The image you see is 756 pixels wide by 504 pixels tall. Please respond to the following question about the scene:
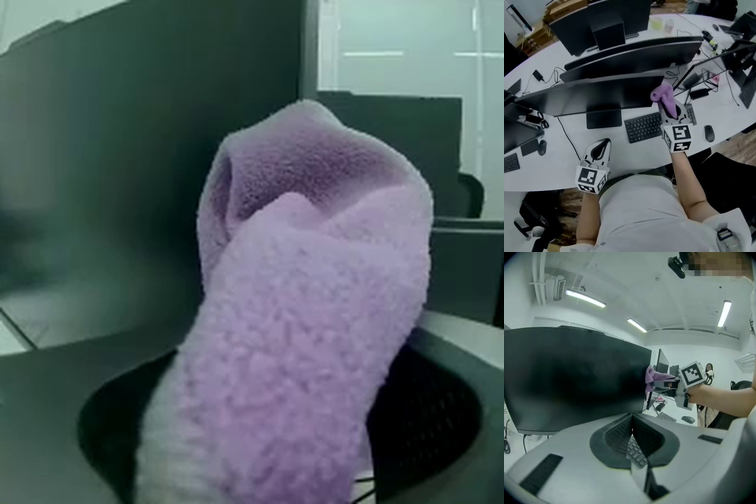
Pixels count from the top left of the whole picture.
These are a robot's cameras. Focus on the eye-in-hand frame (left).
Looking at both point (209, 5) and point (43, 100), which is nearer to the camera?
point (209, 5)

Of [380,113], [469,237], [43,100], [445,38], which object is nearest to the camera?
[43,100]

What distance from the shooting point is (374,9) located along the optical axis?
209.4 cm

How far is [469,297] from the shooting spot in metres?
0.37

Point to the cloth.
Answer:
(282, 394)

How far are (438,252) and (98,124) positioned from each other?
0.37 m

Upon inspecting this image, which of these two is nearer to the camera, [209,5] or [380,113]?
[209,5]

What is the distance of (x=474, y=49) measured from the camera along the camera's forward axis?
190.4 cm

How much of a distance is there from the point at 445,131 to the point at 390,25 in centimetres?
236.3

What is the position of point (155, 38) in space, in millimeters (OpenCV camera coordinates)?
(-55, -106, 149)

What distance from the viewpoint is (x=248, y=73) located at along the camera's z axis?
0.407 ft

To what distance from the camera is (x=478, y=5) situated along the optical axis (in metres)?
1.75

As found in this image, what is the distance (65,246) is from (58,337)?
4.26 inches

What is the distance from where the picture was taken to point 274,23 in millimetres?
111

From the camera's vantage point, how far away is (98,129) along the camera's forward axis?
19.3 cm

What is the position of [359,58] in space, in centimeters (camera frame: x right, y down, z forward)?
(85.0, -153.7, 228.6)

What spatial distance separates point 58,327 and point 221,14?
0.30 metres

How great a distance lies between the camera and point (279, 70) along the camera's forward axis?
4.56 inches
